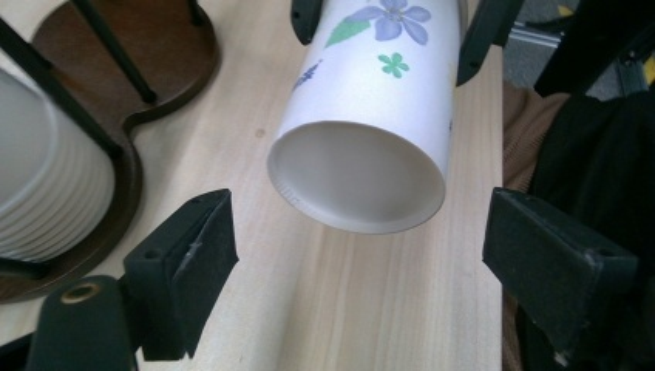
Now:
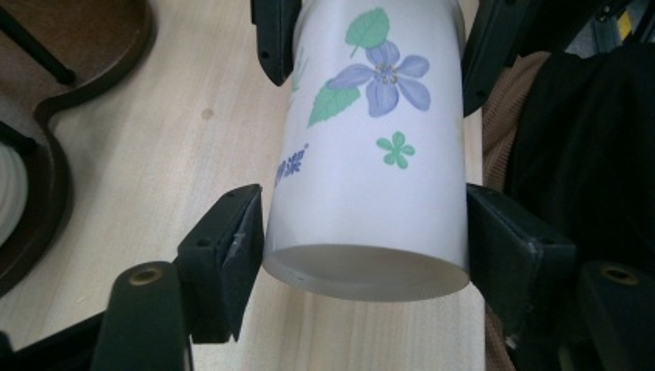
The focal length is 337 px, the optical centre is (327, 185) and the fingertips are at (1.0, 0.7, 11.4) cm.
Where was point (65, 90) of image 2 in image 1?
[147, 107]
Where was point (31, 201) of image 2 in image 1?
[116, 197]
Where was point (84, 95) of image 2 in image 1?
[160, 112]
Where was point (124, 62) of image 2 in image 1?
[194, 87]
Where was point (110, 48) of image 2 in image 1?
[184, 75]
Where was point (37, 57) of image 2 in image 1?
[131, 78]
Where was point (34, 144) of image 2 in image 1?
[121, 150]
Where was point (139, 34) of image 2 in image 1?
[208, 64]
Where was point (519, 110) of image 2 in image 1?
[539, 146]
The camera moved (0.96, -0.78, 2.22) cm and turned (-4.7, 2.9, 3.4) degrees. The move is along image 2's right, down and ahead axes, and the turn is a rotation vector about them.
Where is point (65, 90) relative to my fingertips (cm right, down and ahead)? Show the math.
In image 1: (147, 107)
Lens distortion: small
Corrected for the turn = (147, 107) rotated by (4.7, -2.9, -3.4) degrees = (115, 86)
Shift in x = 115 − 65 = 50 px
Pixels from centre = 115 − 327 = -212 px
Depth = (focal length × move right − pixels from centre × move ahead) / shift = (337 × 0.96 − (-212) × 2.22) / 50 = (323.52 − (-470.64)) / 50 = 794.16 / 50 = 15.9 cm
Right of the camera ≈ -12.5 cm
Down from the camera ≈ -4.6 cm
Offset = (right, down, depth) − fingertips = (-12.5, -4.6, 15.9) − (1.0, 0.7, 11.4) = (-13.5, -5.3, 4.5) cm
Is that point where the fingertips would close? no
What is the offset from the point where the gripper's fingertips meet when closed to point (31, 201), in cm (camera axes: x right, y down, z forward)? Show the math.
In image 1: (116, 197)
Lens distortion: small
Corrected for the turn = (116, 197) rotated by (4.7, -2.9, -3.4) degrees = (92, 183)
Shift in x = 92 − 31 = 61 px
Pixels from centre = 92 − 327 = -235 px
Depth = (focal length × move right − pixels from centre × move ahead) / shift = (337 × 0.96 − (-235) × 2.22) / 61 = (323.52 − (-521.7)) / 61 = 845.22 / 61 = 13.9 cm
Right of the camera ≈ -12.4 cm
Down from the camera ≈ 0.7 cm
Offset = (right, down, depth) − fingertips = (-12.4, 0.7, 13.9) − (1.0, 0.7, 11.4) = (-13.4, 0.0, 2.5) cm
Is that point where the fingertips would close? no
